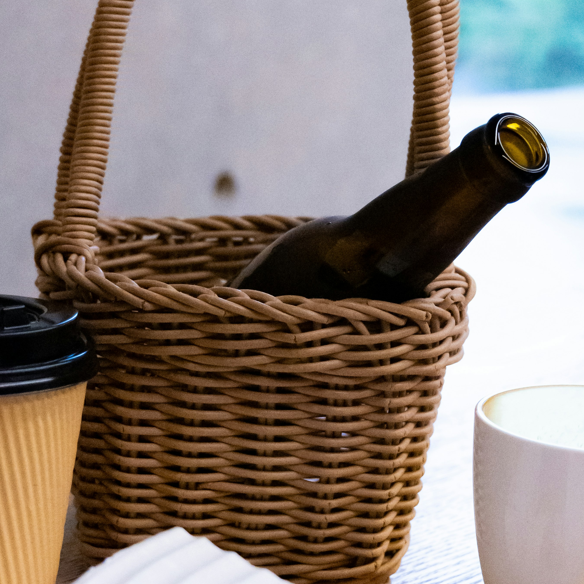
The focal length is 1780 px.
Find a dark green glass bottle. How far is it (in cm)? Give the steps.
Position in the image: (406, 222)
Opposite edges: (238, 287), (546, 147)
Span in pixels = √((546 - 238)² + (287 - 147)²) = 338 px
Real span ≈ 11.9 cm
Depth = focal length · real span / span in pixels = 1780 · 11.9 / 338 = 62.7 cm
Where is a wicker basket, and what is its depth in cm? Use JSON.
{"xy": [233, 357], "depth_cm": 58.9}
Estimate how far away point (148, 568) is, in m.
0.518
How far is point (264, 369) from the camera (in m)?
0.588
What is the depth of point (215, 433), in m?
0.596
